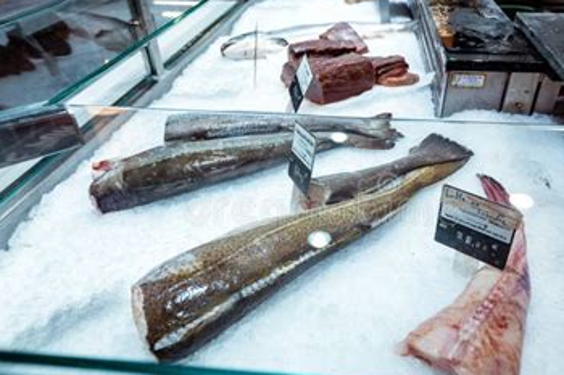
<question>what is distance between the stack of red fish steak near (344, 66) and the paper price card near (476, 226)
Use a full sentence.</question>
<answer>The distance from the stack of red fish steak near (344, 66) to the paper price card near (476, 226) is 0.524 m.</answer>
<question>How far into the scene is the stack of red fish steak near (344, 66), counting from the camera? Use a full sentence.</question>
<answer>In this image, the depth of the stack of red fish steak near (344, 66) is roughly 0.937 m.</answer>
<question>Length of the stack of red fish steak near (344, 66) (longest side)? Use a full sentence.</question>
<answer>Based on the photo, the length of the stack of red fish steak near (344, 66) is estimated at 0.266 m.</answer>
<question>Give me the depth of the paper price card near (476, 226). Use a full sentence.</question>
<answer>The depth at the paper price card near (476, 226) is 0.515 m.</answer>
